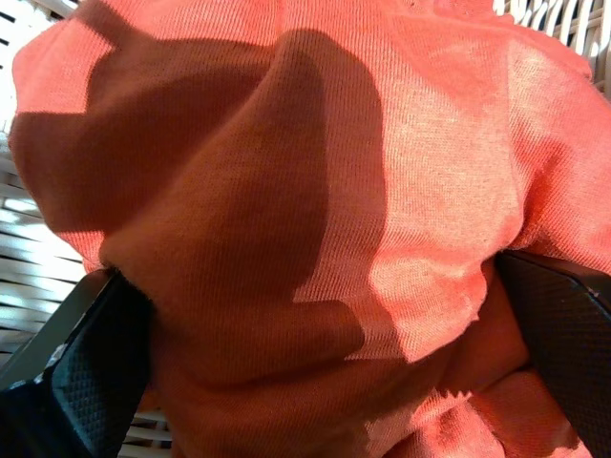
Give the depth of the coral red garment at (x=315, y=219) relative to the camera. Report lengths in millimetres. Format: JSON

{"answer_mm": 66}

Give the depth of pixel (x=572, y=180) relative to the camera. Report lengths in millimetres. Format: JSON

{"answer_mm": 80}

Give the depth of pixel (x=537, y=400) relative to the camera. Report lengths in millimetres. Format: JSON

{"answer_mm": 86}

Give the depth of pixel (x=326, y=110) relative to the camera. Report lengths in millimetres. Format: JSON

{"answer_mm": 66}

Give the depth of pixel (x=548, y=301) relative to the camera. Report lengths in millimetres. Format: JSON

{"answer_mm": 81}

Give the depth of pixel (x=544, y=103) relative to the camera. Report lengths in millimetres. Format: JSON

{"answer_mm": 78}

